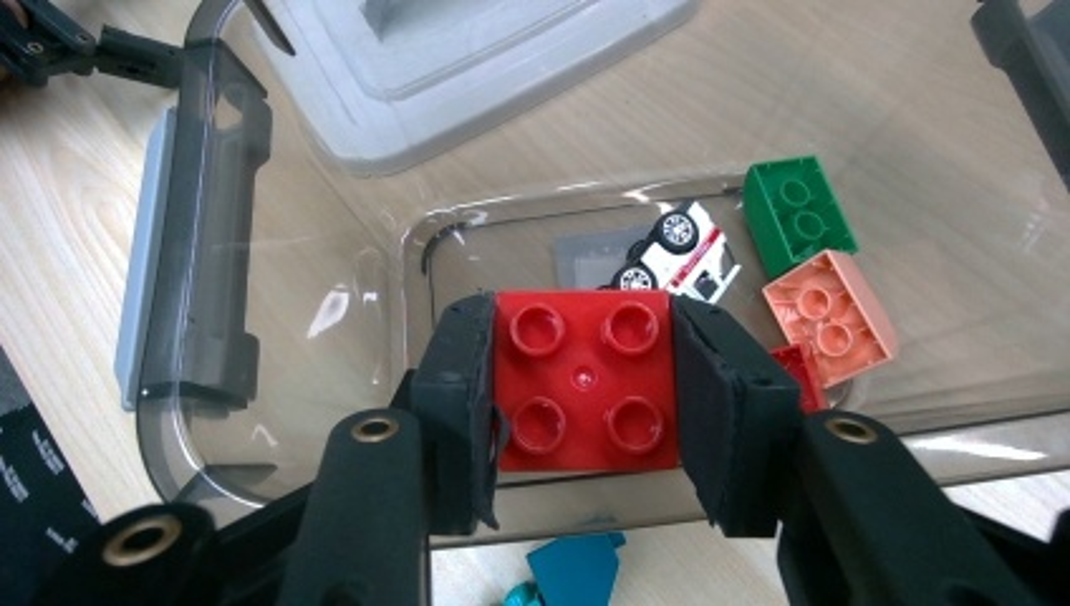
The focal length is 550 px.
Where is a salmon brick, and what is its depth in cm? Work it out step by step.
Location: (828, 314)
Edge pixels: (799, 265), (862, 371)
Apparent size = √((862 − 799)² + (371 − 265)²) = 123 px
Real size ≈ 4.7 cm
Depth = focal length × real size ÷ apparent size = 550 × 4.7 ÷ 123 = 21.0 cm
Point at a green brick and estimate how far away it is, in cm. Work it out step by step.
Location: (796, 215)
Edge pixels: (777, 162), (809, 255)
Apparent size = √((809 − 777)² + (255 − 162)²) = 98 px
Real size ≈ 4.4 cm
Depth = focal length × real size ÷ apparent size = 550 × 4.4 ÷ 98 = 24.7 cm
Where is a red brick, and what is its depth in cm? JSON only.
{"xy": [581, 382], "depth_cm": 9.6}
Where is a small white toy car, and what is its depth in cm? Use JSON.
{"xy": [675, 253], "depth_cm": 20.8}
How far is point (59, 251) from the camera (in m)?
0.277
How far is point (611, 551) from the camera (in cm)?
18.8
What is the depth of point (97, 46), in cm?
27.0
